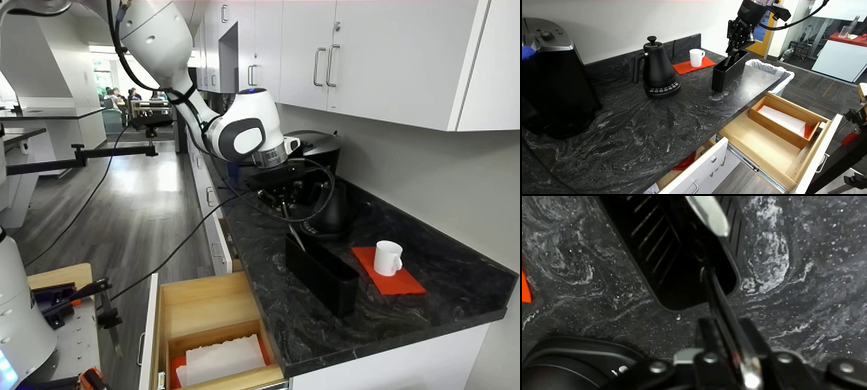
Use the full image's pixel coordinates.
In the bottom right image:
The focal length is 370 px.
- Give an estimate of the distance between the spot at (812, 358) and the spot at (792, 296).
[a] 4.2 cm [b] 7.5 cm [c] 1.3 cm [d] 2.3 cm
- [b] 7.5 cm
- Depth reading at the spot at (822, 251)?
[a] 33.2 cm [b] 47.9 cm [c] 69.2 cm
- [a] 33.2 cm
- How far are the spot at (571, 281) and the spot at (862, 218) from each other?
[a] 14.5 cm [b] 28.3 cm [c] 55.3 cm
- [b] 28.3 cm
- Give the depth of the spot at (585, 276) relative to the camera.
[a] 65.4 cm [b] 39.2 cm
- [b] 39.2 cm
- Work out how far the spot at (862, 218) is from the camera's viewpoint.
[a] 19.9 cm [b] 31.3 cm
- [b] 31.3 cm
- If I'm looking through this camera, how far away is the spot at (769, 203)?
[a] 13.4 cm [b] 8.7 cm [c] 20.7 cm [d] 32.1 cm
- [d] 32.1 cm
